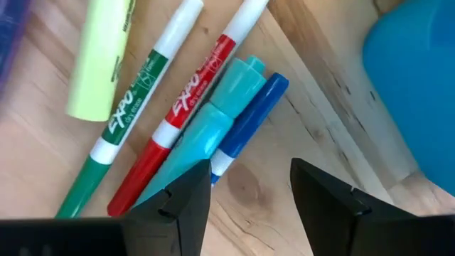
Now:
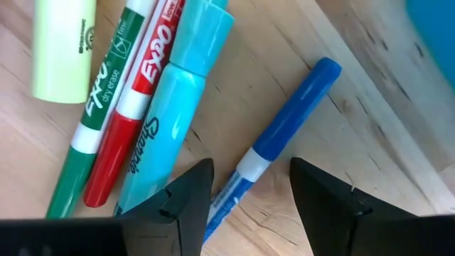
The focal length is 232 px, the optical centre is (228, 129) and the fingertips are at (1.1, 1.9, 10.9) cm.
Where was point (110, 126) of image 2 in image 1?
[143, 150]
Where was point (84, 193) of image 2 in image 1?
[110, 202]
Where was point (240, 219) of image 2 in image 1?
[227, 226]
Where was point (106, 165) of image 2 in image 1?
[134, 181]
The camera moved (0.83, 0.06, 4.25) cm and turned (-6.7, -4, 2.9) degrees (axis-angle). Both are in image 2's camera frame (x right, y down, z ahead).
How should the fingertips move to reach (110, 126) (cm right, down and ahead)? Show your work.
Same point in image 1: (143, 150)
Lens distortion: small
With the camera's turn undone = (143, 150) rotated by (6.7, 4, -2.9) degrees = (162, 126)
Disparity in x = 162 − 110 = 52 px
Pixels from centre = 162 − 228 = -66 px
Depth = (focal length × move right − pixels from centre × move ahead) / disparity = (232 × 0.83 − (-66) × 4.25) / 52 = (192.56 − (-280.5)) / 52 = 473.06 / 52 = 9.1 cm
Right of the camera = (x − centre x) × depth / focal length = (110 − 228) × 9.1 / 232 = -4.6 cm
Down from the camera = (y − centre y) × depth / focal length = (126 − 129) × 9.1 / 232 = -0.1 cm
From the fingertips = (right, down, depth) − fingertips = (-4.6, -0.1, 9.1) − (1.1, 1.9, 10.9) = (-5.7, -2.0, -1.8) cm
Between the fingers? no
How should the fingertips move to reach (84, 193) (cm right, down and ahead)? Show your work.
Same point in image 1: (110, 202)
Lens distortion: small
With the camera's turn undone = (110, 202) rotated by (6.7, 4, -2.9) degrees = (136, 176)
Disparity in x = 136 − 84 = 52 px
Pixels from centre = 136 − 228 = -92 px
Depth = (focal length × move right − pixels from centre × move ahead) / disparity = (232 × 0.83 − (-92) × 4.25) / 52 = (192.56 − (-391)) / 52 = 583.56 / 52 = 11.2 cm
Right of the camera = (x − centre x) × depth / focal length = (84 − 228) × 11.2 / 232 = -7.0 cm
Down from the camera = (y − centre y) × depth / focal length = (193 − 129) × 11.2 / 232 = 3.1 cm
From the fingertips = (right, down, depth) − fingertips = (-7.0, 3.1, 11.2) − (1.1, 1.9, 10.9) = (-8.1, 1.2, 0.3) cm
Between the fingers? no
